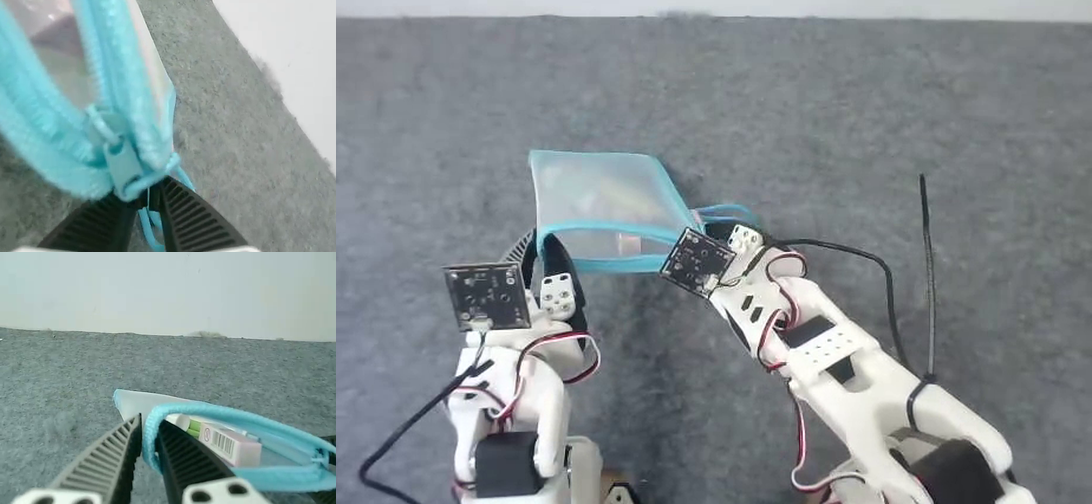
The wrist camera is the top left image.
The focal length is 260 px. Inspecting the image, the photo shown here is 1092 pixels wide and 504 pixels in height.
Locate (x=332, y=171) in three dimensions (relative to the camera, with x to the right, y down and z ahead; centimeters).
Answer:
(25.0, 7.0, 39.8)

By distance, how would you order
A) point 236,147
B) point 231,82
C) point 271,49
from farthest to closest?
point 271,49, point 231,82, point 236,147

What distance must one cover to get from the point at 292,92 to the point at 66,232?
0.388 meters

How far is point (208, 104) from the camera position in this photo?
0.289 meters

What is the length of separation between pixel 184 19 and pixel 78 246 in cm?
31.2

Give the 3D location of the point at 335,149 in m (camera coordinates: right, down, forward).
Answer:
(0.247, 0.034, 0.387)

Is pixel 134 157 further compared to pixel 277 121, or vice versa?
pixel 277 121

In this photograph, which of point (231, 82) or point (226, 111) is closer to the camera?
point (226, 111)

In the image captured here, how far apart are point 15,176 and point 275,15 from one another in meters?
0.381

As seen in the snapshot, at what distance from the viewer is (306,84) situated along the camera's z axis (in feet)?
1.242

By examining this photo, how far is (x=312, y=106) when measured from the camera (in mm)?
382

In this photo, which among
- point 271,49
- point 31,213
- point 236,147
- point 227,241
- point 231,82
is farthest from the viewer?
point 271,49

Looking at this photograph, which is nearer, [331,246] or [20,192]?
[20,192]

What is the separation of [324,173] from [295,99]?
11.6 centimetres

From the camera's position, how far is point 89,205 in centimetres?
9.3

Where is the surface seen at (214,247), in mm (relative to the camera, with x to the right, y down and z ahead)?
(14, 37, 81)

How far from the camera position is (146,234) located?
17.7cm

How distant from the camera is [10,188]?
150mm

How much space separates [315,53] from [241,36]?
0.351 ft

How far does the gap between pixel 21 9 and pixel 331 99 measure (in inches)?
14.99

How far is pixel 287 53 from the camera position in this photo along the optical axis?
38.2 cm

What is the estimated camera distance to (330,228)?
33.0 cm

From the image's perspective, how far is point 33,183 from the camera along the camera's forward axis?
15.7 cm
